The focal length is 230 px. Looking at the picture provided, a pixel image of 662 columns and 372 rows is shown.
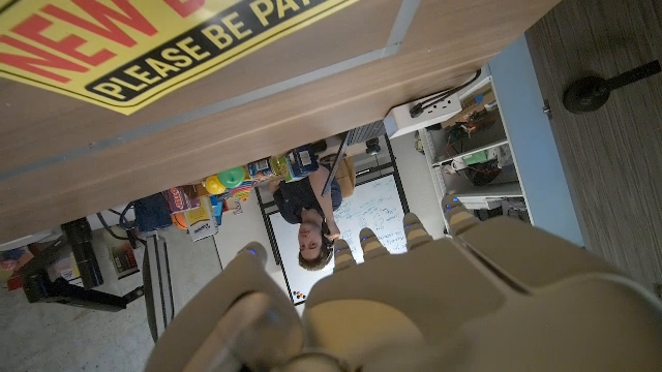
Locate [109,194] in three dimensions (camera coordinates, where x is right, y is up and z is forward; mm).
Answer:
(-403, 5, 414)

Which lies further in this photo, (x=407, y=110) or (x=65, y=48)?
(x=407, y=110)

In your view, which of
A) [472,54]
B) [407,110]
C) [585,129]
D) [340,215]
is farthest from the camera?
[340,215]

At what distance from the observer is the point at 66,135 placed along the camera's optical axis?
21.5 cm

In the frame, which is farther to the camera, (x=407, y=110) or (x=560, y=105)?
(x=560, y=105)

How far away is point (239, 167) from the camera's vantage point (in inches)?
24.43

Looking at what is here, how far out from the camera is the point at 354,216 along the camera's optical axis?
6.645 feet

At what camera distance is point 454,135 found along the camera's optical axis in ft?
6.341

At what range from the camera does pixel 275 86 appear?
9.88 inches

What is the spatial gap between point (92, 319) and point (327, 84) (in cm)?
149.1

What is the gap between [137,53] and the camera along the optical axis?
154 millimetres

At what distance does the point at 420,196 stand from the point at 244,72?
7.279 feet

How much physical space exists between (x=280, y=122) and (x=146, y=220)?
21.95 inches

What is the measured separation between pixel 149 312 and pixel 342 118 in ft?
2.659

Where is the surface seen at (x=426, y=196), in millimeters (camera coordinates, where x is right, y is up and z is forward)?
(916, 6, 2219)

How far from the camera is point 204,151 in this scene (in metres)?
0.368

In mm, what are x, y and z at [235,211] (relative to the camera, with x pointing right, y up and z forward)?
(-929, -122, 2201)

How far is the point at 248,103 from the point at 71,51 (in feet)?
0.469

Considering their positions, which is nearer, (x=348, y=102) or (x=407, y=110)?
(x=348, y=102)

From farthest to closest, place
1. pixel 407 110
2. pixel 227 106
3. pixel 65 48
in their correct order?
1. pixel 407 110
2. pixel 227 106
3. pixel 65 48

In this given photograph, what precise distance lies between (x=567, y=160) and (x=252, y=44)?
0.974 metres

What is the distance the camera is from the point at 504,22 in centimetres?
27.6

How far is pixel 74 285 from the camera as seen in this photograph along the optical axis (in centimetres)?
73.7
